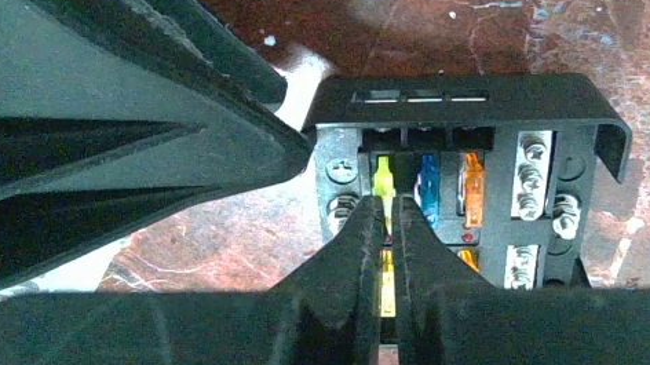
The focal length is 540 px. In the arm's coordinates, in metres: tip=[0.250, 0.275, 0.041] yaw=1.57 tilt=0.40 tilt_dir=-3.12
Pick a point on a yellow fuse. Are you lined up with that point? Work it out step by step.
Yellow fuse: pixel (383, 176)
Going straight down, the gripper lands at: (373, 190)
Error right in the picture ≈ 0.003 m
Error up in the picture ≈ 0.006 m
Picture right, in the arm's axes = (cos(yaw), sin(yaw)) = (cos(1.57), sin(1.57)) = (0.001, 1.000)
Picture up, in the arm's axes = (-sin(yaw), cos(yaw)) = (-1.000, 0.001)
Move = error right × picture right + error up × picture up = 0.003 × (0.001, 1.000) + 0.006 × (-1.000, 0.001) = (-0.006, 0.003) m
New position = tip + move = (0.250, 0.275) + (-0.006, 0.003) = (0.244, 0.278) m
Length of the move = √((-0.006)² + 0.003²) = 0.007 m
Lined up (within 0.02 m)? 0.007 < 0.02, so yes
